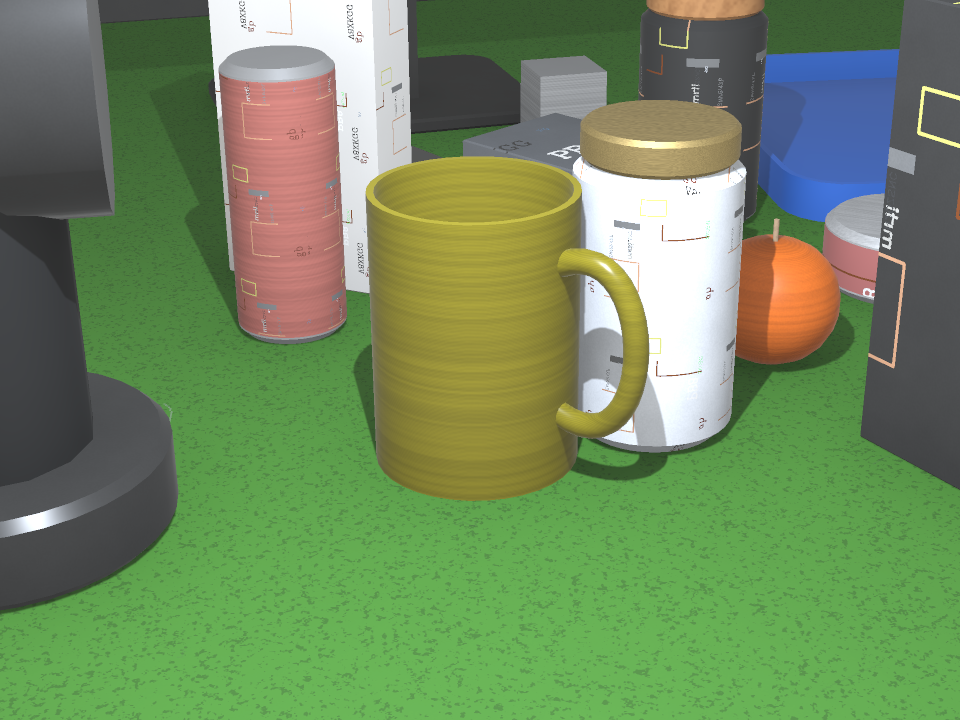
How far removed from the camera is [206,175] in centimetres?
100.2

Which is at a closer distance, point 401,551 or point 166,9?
point 401,551

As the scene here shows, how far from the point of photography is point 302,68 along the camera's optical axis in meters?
0.710

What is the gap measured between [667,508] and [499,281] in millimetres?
113

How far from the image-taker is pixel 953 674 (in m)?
0.516

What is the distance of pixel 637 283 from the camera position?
622 millimetres

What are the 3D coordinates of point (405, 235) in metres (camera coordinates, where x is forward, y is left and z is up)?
(0.586, 0.027, 0.046)

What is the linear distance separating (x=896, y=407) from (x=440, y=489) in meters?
0.189

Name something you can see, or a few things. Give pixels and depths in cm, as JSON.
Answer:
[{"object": "jar", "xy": [674, 258], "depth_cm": 61.6}, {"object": "mug", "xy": [486, 326], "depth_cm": 59.2}]

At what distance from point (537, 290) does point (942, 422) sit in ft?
0.563

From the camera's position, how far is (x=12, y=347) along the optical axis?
0.548 meters

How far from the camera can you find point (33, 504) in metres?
0.553

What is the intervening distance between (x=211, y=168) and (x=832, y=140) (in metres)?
0.406

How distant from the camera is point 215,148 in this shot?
105.4cm

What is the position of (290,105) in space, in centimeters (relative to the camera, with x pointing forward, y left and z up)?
(71.0, 8.5, 11.4)

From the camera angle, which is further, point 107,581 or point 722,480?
point 722,480

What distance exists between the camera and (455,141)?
1063 millimetres

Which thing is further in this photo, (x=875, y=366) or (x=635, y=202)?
(x=875, y=366)
